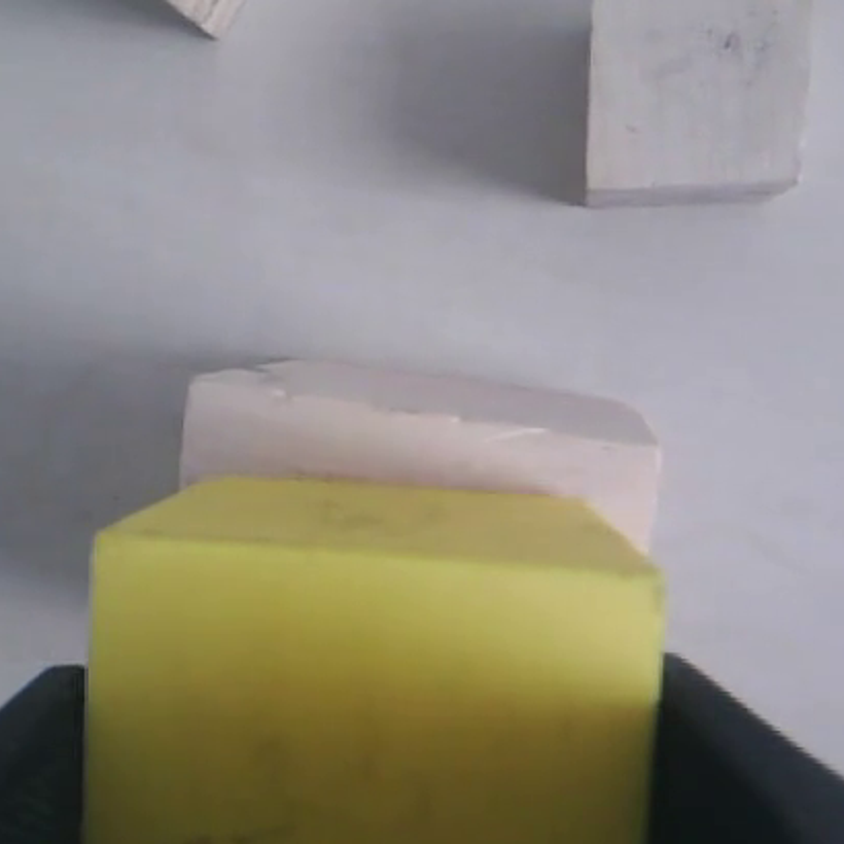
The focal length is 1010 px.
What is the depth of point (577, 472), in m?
0.165
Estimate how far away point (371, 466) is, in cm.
17.3
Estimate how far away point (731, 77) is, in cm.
19.0
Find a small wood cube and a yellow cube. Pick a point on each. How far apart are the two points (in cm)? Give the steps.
Small wood cube: pixel (700, 91), depth ≈ 19.2 cm
Yellow cube: pixel (373, 721), depth ≈ 10.3 cm
Gap across the image ≈ 11.4 cm
Depth gap = 19.2 - 10.3 = 8.9 cm
Distance = √(gap across the image² + depth gap²) = √(11.4² + 8.9²) = 14.5 cm
